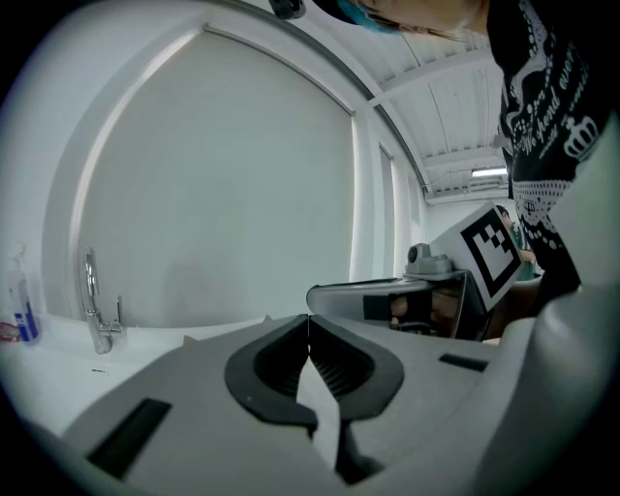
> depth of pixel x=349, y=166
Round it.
Estimated at 111 cm.
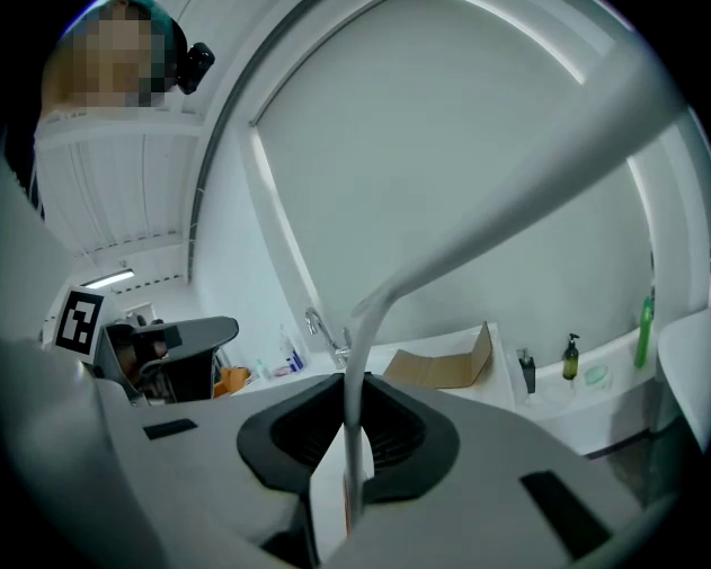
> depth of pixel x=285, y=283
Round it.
Estimated at 81 cm.
